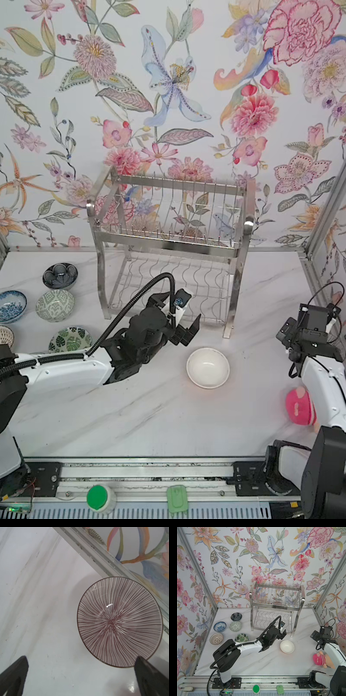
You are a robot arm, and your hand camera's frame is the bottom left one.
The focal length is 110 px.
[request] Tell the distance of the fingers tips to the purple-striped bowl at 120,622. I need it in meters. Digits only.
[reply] 0.116
